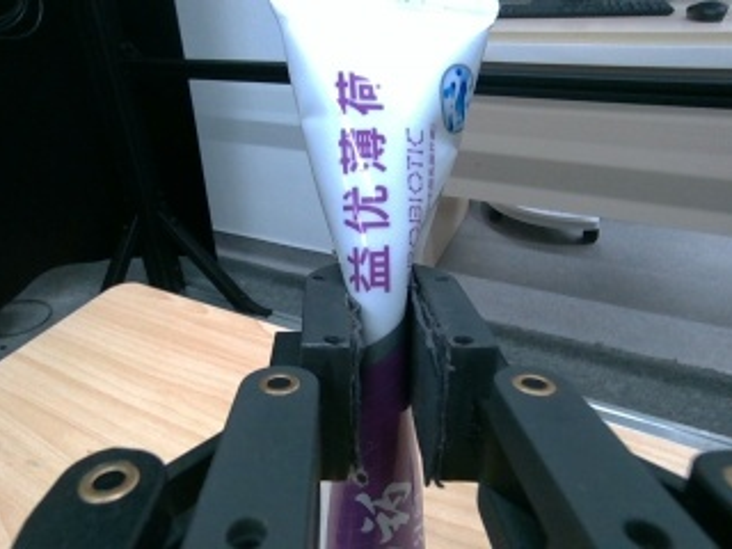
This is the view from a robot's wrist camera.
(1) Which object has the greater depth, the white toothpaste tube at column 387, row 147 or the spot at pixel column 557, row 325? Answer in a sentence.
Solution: The spot at pixel column 557, row 325 is further.
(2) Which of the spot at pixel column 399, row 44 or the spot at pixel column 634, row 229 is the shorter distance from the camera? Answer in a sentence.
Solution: I'd say the spot at pixel column 399, row 44.
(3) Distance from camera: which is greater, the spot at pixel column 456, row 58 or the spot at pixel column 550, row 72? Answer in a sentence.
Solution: The spot at pixel column 550, row 72 is the farther one.
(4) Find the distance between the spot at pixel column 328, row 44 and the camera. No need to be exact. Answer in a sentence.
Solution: It's about 8 cm away.
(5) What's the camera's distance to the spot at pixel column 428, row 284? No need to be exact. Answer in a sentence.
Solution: The camera is 9 cm from the spot at pixel column 428, row 284.
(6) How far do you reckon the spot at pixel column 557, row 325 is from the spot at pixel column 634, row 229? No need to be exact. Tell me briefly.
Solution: 70 cm or so.
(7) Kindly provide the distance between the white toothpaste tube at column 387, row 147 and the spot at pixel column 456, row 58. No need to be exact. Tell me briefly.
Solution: About 2 cm apart.
